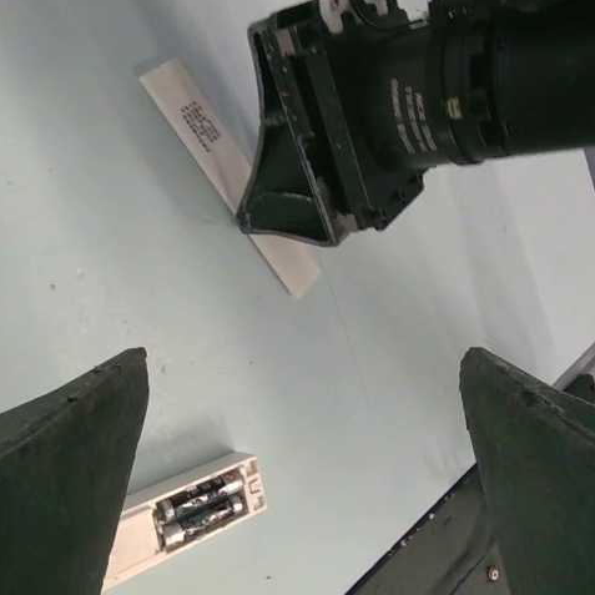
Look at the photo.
1. What's the distance from the claw tips to the battery at <223, 485>? [centimetres] No need to be exact.
14 cm
